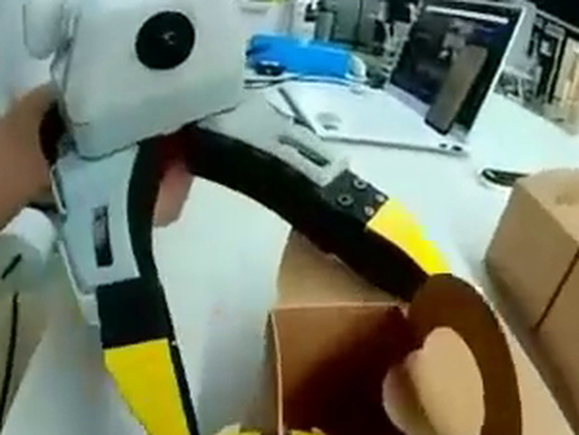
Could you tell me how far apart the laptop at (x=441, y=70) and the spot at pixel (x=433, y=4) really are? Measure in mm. I get 199 millimetres.
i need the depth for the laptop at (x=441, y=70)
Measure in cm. I'd say 66.4 centimetres.
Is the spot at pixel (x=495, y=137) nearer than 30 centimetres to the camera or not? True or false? False.
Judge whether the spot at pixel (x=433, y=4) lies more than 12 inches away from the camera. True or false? True.
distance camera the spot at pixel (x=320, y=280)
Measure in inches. It's roughly 6.2 inches from the lens.
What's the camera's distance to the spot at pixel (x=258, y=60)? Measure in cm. The depth is 99.4 centimetres.
